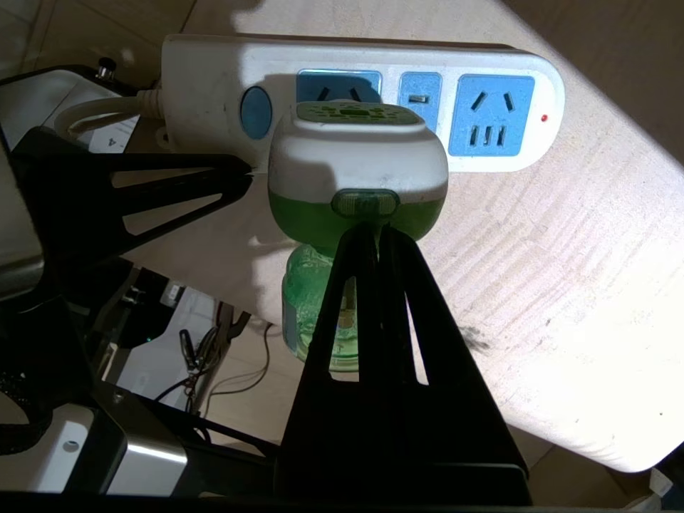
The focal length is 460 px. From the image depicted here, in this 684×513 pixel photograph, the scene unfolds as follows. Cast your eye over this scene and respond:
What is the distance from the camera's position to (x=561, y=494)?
1.402 meters

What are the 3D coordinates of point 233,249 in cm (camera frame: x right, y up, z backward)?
(-5.9, 0.4, -24.7)

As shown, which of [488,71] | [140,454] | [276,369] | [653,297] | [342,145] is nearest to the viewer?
[342,145]

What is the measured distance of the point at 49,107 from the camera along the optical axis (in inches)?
26.38

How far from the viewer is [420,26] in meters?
0.214

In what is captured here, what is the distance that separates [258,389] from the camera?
1267mm

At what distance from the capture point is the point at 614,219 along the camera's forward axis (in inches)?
10.95

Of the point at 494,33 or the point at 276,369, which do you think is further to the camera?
the point at 276,369

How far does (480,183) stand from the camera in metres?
0.253

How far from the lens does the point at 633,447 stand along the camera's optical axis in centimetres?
38.3

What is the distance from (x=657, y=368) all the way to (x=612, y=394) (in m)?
0.038

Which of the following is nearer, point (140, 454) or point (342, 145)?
point (342, 145)

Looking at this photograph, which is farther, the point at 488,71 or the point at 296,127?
the point at 488,71

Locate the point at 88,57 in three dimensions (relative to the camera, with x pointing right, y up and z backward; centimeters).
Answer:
(-46.9, 36.8, -83.8)

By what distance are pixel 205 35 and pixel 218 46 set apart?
0.010m

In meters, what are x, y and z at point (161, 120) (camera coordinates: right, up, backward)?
(-0.080, 0.061, -0.202)

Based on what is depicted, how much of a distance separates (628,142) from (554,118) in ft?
0.257

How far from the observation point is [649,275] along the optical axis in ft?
0.991

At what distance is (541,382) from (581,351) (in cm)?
3.5

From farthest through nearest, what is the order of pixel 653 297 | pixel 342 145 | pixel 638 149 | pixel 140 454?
pixel 140 454 → pixel 653 297 → pixel 638 149 → pixel 342 145

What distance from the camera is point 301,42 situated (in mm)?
178

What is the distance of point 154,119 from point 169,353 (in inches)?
30.07

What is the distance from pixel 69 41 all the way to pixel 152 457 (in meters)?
0.799
